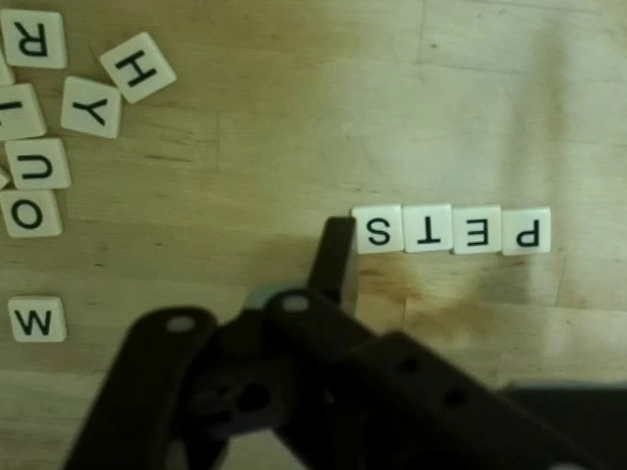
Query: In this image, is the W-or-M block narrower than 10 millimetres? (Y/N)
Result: N
